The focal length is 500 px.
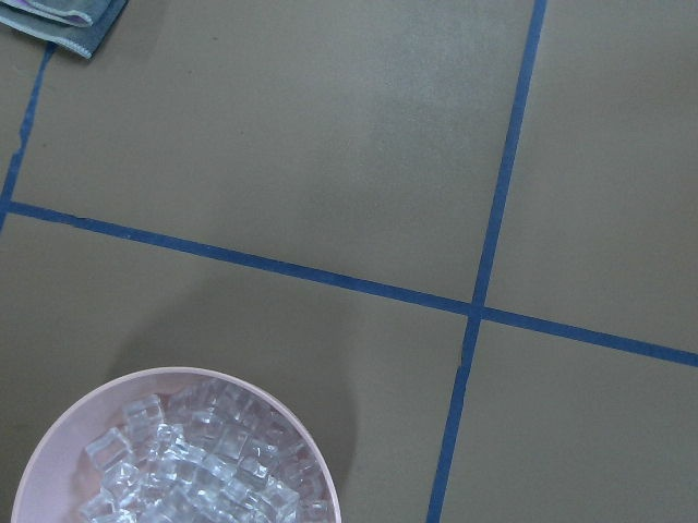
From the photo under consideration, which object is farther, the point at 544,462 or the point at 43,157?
the point at 43,157

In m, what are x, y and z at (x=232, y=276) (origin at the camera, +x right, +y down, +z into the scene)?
(-0.096, 0.013, 0.411)

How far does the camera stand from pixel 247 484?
1.106ft

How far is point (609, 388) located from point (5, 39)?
0.587 m

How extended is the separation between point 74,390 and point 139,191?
0.560ft

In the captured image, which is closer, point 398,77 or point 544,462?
point 544,462

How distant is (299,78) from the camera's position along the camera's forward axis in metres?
0.427

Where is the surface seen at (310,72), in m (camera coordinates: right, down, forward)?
(-0.034, -0.159, 0.427)

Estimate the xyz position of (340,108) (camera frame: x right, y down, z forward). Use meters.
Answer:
(-0.008, -0.127, 0.423)

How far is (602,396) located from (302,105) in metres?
0.335

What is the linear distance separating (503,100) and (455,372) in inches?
8.88

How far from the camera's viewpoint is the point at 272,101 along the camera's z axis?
42.6cm

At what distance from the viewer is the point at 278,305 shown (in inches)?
16.05

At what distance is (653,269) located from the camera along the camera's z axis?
39.8 cm

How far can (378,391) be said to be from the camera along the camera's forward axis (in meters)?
0.397

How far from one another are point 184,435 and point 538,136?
35.5 cm

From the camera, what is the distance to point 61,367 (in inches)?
16.14

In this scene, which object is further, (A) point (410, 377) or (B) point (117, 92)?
(B) point (117, 92)

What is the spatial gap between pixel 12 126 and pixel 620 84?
1.690 feet

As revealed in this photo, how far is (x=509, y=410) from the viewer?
1.286 feet

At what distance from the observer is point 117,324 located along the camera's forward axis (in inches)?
16.20
